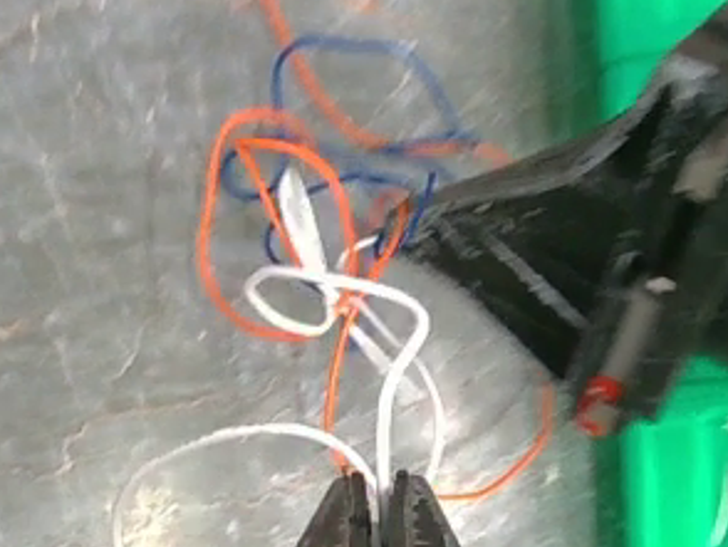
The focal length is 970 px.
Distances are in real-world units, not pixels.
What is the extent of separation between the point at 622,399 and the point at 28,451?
16.1cm

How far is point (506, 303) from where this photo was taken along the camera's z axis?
0.913 ft

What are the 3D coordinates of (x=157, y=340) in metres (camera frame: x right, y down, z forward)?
(-0.062, 0.020, 0.292)

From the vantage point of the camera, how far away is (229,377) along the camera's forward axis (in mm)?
301

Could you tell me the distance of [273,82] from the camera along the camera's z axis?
0.329m

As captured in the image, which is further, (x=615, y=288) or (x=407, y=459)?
(x=407, y=459)

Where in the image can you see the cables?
[333, 241]

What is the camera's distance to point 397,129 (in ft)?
1.152

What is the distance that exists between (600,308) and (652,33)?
165 millimetres

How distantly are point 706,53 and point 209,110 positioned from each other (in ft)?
0.524

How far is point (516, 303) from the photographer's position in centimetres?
27.5

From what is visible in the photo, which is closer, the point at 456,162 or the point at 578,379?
the point at 578,379

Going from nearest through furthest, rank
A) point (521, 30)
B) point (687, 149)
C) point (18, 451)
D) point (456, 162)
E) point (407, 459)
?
point (687, 149) → point (18, 451) → point (407, 459) → point (456, 162) → point (521, 30)

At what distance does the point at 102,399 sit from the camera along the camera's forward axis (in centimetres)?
28.0

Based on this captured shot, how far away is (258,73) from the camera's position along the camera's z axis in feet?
1.073

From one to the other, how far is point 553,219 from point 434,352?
0.105 m

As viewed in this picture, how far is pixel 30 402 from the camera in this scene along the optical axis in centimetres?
27.0

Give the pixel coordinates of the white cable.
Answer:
[387,389]

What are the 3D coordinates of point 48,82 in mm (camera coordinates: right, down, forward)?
(-91, -55, 291)
